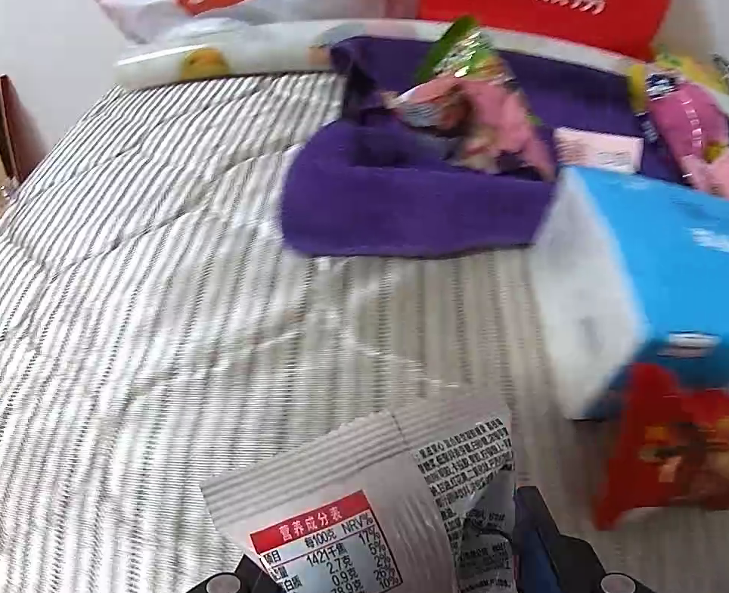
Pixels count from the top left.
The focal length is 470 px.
### how far away is the blue tissue pack at (708, 285) from the camera in this shot
Use a full sentence.
The depth of the blue tissue pack at (708, 285) is 11.9 centimeters.

### what is distance between the blue tissue pack at (708, 285) and the red snack packet at (677, 451)
Use a full sentence.
A string stretched from the blue tissue pack at (708, 285) to the red snack packet at (677, 451) would measure 5.5 centimeters.

### What depth would a depth sensor at the camera report for the red snack packet at (677, 451)? Use a full sentence.
Along the camera's viewing axis, the red snack packet at (677, 451) is 10.7 centimeters out.

### How far from the camera would you say the silver snack packet at (383, 535) is? Use a full sentence.
The silver snack packet at (383, 535) is at a depth of 7.7 centimeters.

### distance from camera to the surface at (330, 277)? Use a full sentence.
Relative to the camera, the surface at (330, 277) sits at a depth of 19.7 centimeters.

### farther from camera: the surface at (181, 336) or the surface at (43, 569)? Use a full sentence.
Between the surface at (181, 336) and the surface at (43, 569), the more distant from the lens is the surface at (181, 336).

### The surface at (268, 574) is it farther from camera than the surface at (380, 370)? Yes or no?
No

### If you stretched a string from the silver snack packet at (383, 535) straight to the surface at (330, 277), how long would it be? Use a full sentence.
A straight line from the silver snack packet at (383, 535) to the surface at (330, 277) would be 13.1 centimeters long.

